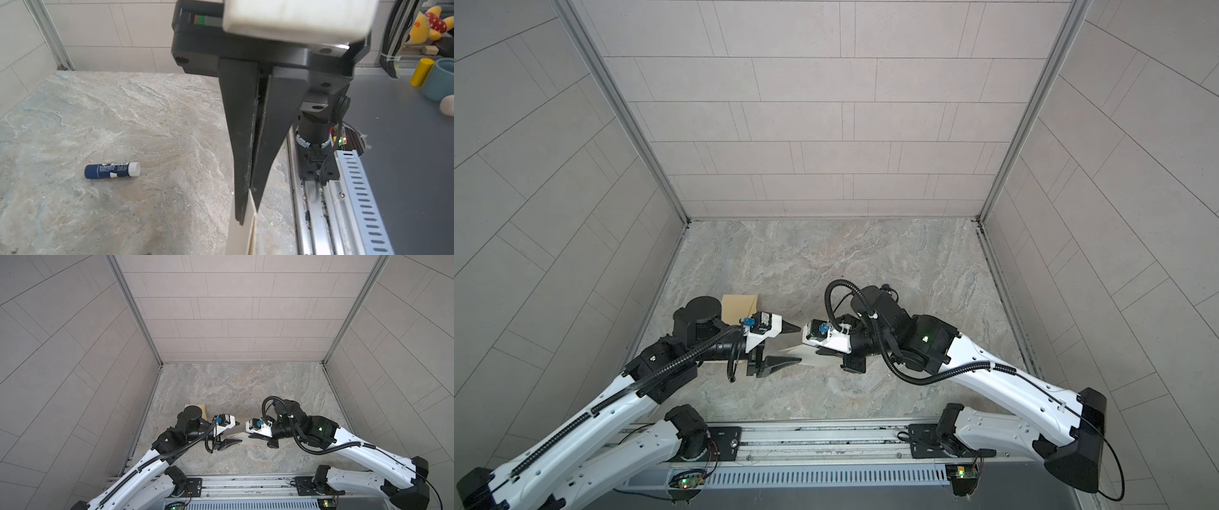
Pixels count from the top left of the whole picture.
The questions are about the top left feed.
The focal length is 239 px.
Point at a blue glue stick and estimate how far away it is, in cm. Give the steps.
Location: (112, 170)
Edges: (84, 172), (140, 169)
Apparent size = sqrt((140 - 84)^2 + (172 - 169)^2) = 56 px
Physical size: about 10.5 cm
Distance = focal length * physical size / apparent size = 239 * 10.5 / 56 = 44.8 cm
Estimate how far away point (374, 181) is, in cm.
43.4
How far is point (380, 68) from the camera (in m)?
0.694
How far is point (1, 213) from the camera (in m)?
0.421
